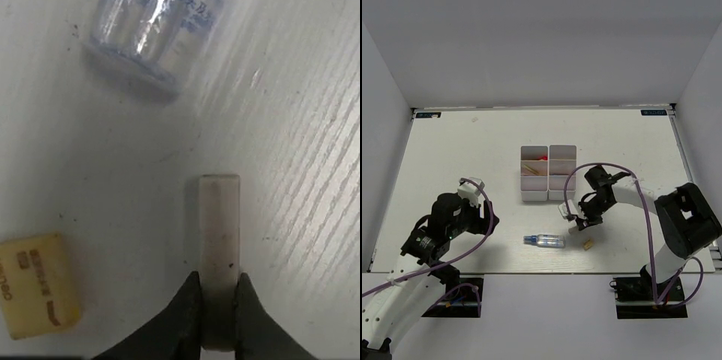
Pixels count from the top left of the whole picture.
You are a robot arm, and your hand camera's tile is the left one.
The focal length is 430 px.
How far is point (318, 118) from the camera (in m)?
0.139
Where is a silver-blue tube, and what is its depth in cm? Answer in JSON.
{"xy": [163, 15], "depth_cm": 10.9}
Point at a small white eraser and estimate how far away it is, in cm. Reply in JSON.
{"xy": [219, 223], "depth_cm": 13.3}
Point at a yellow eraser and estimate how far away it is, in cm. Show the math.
Location: (32, 283)
Opposite edges: (22, 238), (46, 333)
Apparent size = √((46 − 22)² + (333 − 238)²) = 98 px
Physical size ≈ 3.2 cm
Distance = focal length × physical size / apparent size = 430 × 3.2 / 98 = 14.0 cm
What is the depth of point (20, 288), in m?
0.139
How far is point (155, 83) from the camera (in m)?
0.130
